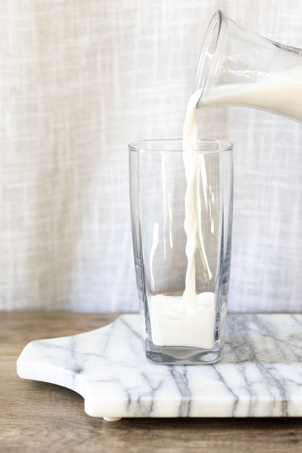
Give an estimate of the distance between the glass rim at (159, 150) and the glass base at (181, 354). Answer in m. 0.147 m.
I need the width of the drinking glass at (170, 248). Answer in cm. 6.8 cm.
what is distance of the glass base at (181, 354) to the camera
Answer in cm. 52.7 cm.
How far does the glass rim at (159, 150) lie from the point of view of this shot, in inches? 19.6 in.
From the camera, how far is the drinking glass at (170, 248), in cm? 51.3 cm.
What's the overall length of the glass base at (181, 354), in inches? 2.1 in.
